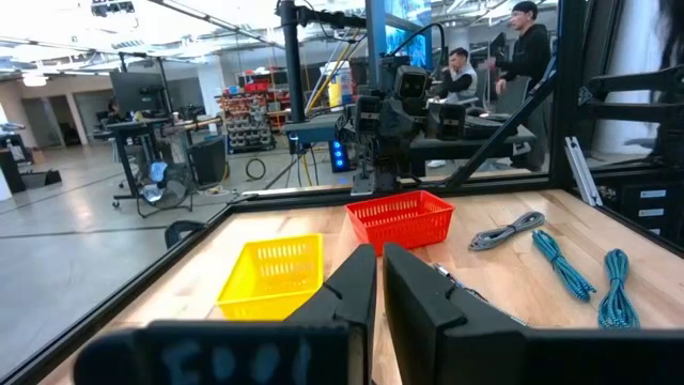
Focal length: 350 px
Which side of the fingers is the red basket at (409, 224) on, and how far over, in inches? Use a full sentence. The side-to-side move that centers the gripper on the red basket at (409, 224) is 3.5 in right.
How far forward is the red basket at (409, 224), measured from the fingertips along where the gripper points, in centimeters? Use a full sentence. To be level with the red basket at (409, 224), the gripper must still advance 39.8 cm.
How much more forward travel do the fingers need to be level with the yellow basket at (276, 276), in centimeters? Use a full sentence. The along-axis distance from the fingertips to the yellow basket at (276, 276) works out to 32.6 cm.
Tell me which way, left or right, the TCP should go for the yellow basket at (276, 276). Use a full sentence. The lateral correction needed for the yellow basket at (276, 276) is to the left.
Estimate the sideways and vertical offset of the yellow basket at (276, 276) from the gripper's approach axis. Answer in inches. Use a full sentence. Aligning the claw with the yellow basket at (276, 276) in gripper coordinates takes 4.3 in left and 8.6 in down.
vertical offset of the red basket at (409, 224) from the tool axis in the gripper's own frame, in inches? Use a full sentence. The gripper's vertical error to the red basket at (409, 224), expressed in its own frame, is 6.7 in down.
